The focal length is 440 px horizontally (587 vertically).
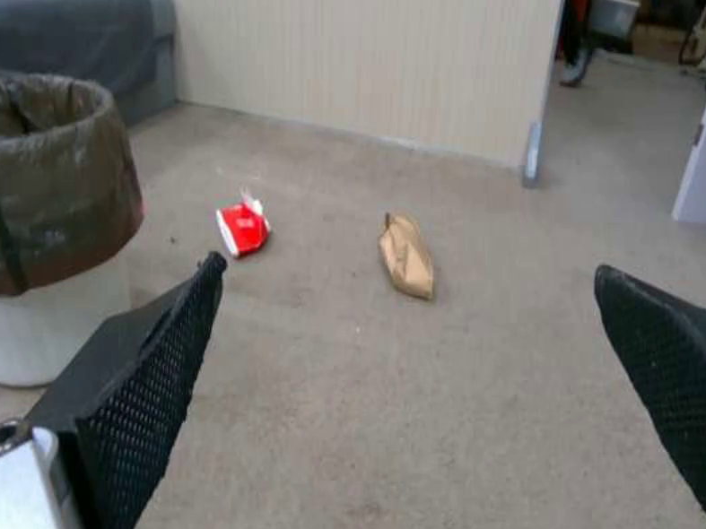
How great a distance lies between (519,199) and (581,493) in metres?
0.776

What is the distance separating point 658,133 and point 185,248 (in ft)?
6.301

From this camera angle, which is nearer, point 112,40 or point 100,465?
point 100,465

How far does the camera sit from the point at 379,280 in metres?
0.853

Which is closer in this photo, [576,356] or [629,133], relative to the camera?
[576,356]

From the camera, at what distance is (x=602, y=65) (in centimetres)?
306.1

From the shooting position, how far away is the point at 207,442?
557 millimetres

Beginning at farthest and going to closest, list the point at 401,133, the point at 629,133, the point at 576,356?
the point at 629,133
the point at 401,133
the point at 576,356

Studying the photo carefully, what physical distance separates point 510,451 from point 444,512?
125 mm

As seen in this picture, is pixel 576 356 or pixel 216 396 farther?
pixel 576 356

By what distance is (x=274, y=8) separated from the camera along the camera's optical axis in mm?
1442

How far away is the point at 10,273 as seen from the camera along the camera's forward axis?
0.508 meters

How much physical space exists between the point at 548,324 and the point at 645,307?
74.0cm

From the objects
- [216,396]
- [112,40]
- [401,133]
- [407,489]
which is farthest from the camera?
[401,133]

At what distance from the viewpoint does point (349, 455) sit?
1.802 feet

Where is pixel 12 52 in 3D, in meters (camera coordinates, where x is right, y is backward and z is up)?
(-0.726, -0.996, 0.339)

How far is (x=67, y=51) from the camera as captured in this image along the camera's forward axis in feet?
3.697

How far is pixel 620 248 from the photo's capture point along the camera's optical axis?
1010 mm

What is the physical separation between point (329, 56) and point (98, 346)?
1448mm

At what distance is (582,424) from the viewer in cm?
59.7

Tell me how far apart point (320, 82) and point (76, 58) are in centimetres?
67.1

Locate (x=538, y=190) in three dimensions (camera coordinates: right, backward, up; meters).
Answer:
(0.538, -1.253, 0.160)

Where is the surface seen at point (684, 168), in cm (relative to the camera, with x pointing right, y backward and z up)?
(117.7, -150.3, 25.8)
